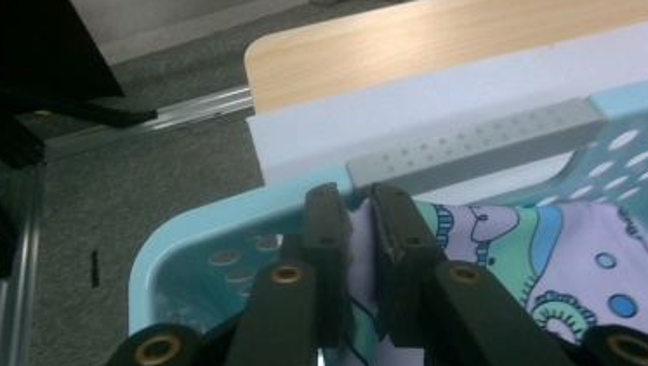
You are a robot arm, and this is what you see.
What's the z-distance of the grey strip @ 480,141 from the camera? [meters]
approx. 0.113 m
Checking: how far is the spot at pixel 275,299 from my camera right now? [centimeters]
approx. 6.5 cm
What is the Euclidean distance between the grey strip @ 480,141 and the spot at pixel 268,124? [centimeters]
approx. 14.3 cm
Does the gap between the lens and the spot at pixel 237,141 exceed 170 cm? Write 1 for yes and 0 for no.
0
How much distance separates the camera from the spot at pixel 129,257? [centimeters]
approx. 91.0 cm
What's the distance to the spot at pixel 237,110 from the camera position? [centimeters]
approx. 111.5 cm
